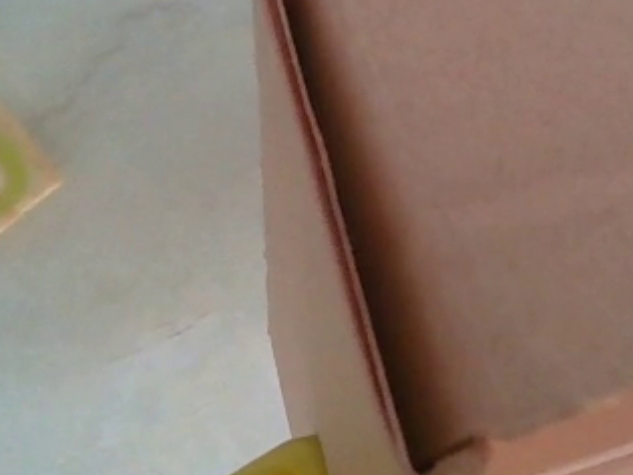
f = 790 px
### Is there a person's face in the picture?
No, there isn't.

### Is the camera more than 100 millimeters away from the point seen at 621,111? Reply YES or NO.
NO

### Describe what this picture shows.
A close, slightly blurry view of part of a cardboard box on a pale, marbled surface, with a yellow-green object at the bottom edge and part of a tan item with a green mark at the left.

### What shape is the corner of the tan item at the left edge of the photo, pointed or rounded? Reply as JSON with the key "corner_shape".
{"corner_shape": "pointed"}

### How far away does the spot at pixel 565,27 sit from the point where this was shot? In millimeters, please. Leave out the unit.
75

### How long would a straight line from the spot at pixel 483,331 to the point seen at 621,111 be? In millimeters, please. Leave out the unit.
26

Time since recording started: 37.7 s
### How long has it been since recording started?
It has been 37.7 s since recording started.

### How much larger is the depth of the spot at pixel 119,155 than that of the spot at pixel 483,331? In millimeters, please. Leave out the unit.
183

